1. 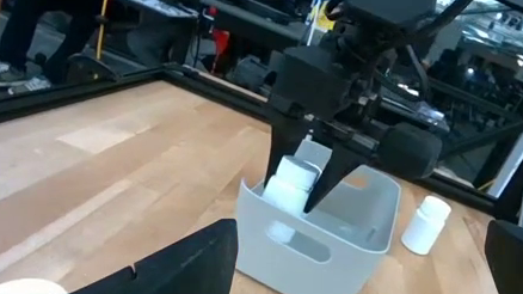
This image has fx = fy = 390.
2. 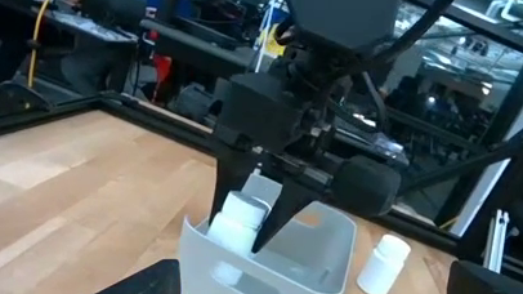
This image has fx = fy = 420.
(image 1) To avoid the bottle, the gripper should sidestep left.
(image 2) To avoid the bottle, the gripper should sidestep left.
